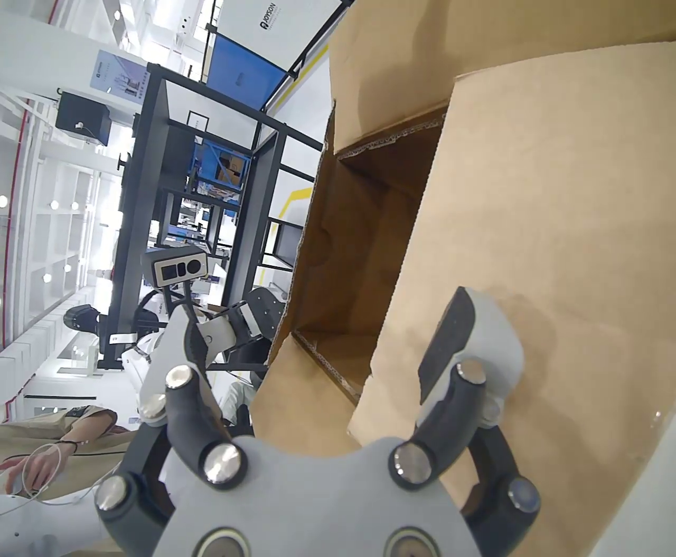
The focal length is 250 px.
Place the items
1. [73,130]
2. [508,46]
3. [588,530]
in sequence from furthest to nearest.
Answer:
1. [73,130]
2. [508,46]
3. [588,530]

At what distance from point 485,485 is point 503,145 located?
5.98 inches

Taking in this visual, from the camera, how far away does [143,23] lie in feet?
11.457

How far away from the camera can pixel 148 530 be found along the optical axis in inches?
2.03

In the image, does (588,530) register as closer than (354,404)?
Yes

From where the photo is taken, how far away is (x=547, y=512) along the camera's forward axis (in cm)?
9.7

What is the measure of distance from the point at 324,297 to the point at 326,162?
0.171m

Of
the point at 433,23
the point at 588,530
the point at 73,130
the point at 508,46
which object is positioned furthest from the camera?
the point at 73,130

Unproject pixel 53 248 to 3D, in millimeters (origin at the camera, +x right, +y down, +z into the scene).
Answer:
(-4619, -535, 3886)

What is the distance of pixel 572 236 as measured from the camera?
0.104m

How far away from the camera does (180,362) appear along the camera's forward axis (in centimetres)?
8.6

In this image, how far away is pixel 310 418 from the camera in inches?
9.33

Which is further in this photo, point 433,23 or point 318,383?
point 318,383

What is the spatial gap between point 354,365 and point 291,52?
115.79 inches

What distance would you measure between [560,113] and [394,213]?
0.853 ft

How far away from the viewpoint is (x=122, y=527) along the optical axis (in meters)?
0.051

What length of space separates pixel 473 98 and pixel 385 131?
91mm

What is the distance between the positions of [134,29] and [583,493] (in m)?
6.114

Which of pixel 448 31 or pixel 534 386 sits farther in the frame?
pixel 448 31

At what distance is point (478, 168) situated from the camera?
5.53 inches

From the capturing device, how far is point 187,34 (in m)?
3.673

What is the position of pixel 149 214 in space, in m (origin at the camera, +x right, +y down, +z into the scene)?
(-0.590, -0.208, 0.793)

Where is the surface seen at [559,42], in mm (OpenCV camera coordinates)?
(109, -116, 106)
